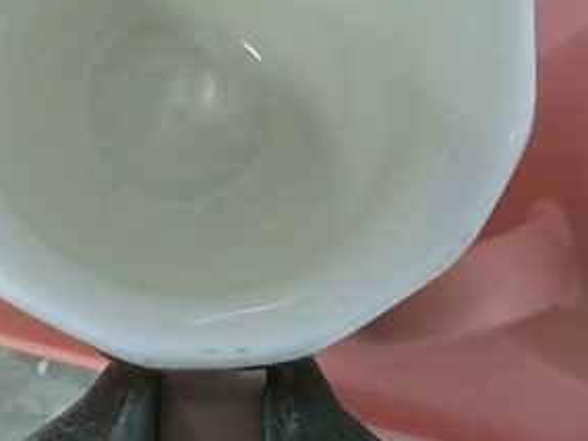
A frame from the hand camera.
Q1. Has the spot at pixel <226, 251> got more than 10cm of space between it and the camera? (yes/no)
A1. Yes

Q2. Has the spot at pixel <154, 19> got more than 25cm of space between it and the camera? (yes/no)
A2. No

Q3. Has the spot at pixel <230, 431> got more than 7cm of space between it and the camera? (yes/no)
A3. Yes

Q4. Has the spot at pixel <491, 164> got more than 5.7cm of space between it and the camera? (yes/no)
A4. Yes

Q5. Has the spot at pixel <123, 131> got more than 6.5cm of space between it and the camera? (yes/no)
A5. Yes

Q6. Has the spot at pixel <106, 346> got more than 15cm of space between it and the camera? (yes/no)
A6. No

